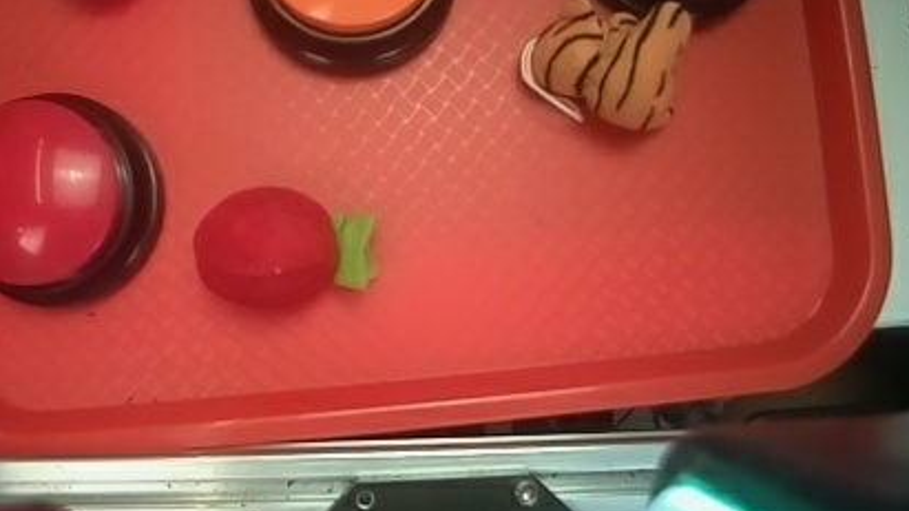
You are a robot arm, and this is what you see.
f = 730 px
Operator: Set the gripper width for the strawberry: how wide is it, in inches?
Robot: 1.7 in
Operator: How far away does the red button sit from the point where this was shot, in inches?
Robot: 10.4 in
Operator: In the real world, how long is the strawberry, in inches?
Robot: 2.6 in
